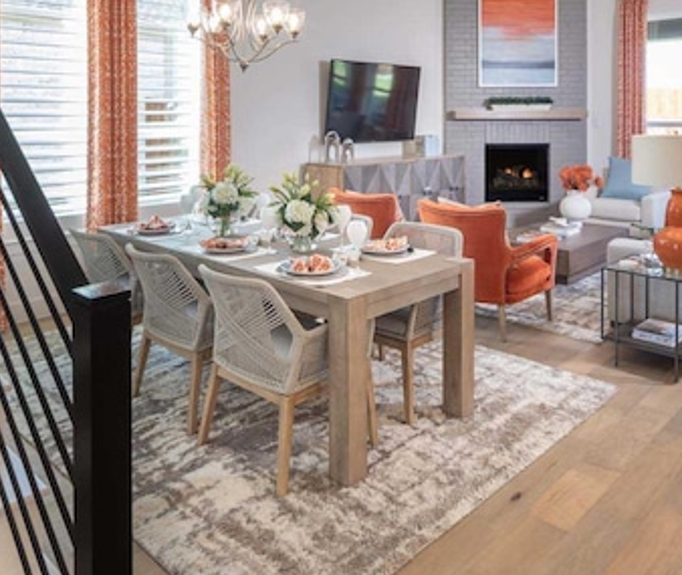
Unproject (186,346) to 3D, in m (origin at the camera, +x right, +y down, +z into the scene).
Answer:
(-0.73, 0.27, 3.19)

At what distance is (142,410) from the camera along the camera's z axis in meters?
3.43

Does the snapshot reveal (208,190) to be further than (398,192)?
No

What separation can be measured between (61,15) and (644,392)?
468cm

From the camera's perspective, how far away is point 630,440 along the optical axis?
3123 mm

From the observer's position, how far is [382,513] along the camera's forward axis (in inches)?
100

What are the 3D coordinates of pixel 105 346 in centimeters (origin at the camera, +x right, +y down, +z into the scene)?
(-37, 9, 105)

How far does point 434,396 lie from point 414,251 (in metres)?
0.78

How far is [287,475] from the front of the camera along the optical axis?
268 cm

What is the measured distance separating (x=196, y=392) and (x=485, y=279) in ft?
6.74

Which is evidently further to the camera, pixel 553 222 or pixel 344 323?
pixel 553 222

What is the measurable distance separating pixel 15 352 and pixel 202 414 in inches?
70.9

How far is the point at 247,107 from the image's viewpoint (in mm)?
6210

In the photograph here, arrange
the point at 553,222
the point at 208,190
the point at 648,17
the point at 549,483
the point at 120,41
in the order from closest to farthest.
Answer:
1. the point at 549,483
2. the point at 208,190
3. the point at 120,41
4. the point at 553,222
5. the point at 648,17

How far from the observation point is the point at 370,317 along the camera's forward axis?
108 inches

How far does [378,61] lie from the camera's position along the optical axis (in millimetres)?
7395

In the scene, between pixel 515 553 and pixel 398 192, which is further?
pixel 398 192

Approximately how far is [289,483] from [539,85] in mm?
7052

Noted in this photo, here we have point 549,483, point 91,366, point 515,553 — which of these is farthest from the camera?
point 549,483

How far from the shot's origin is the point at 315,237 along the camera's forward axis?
318cm

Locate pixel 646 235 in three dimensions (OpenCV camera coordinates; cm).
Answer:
(244, -43, 544)

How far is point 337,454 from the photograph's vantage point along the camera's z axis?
271cm

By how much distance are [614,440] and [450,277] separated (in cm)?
103
